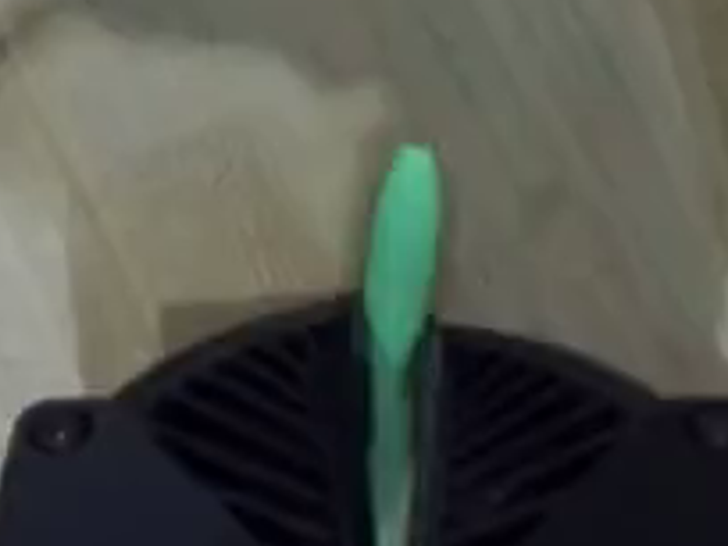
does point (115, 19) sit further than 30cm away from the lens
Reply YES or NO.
NO

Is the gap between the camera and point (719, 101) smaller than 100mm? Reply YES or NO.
NO

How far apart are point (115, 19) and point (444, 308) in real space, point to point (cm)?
6.6cm

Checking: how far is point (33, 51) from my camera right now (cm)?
19.0cm

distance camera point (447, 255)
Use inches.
7.9in

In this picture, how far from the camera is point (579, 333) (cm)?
20.5cm

